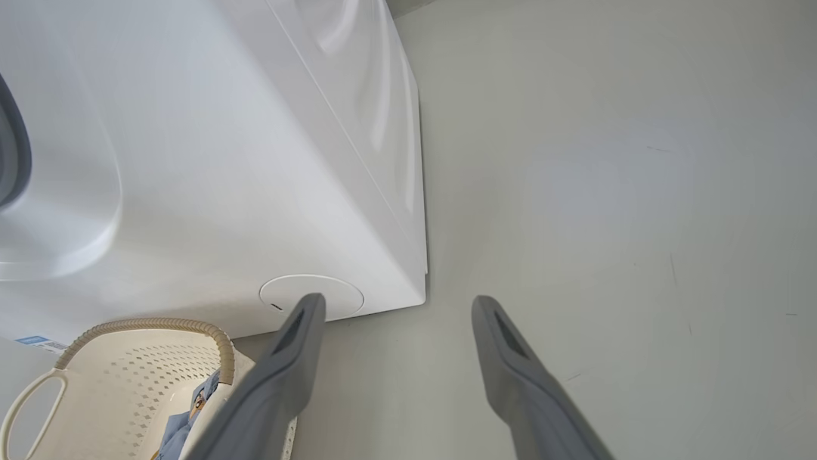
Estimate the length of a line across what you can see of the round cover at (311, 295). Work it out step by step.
True size ≈ 10.7 cm
Opposite edges: (260, 288), (364, 304)
Apparent size = √((364 - 260)² + (304 - 288)²) = 105 px
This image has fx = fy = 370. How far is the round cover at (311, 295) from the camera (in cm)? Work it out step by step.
Depth = focal length × true size / apparent size = 370 × 10.7 / 105 = 37.7 cm
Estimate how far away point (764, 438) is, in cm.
25.2
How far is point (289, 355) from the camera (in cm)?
8.0
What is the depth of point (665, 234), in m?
0.356
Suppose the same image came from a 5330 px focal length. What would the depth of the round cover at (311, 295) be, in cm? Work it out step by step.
Depth = focal length × true size / apparent size = 5330 × 10.7 / 105 = 543.2 cm
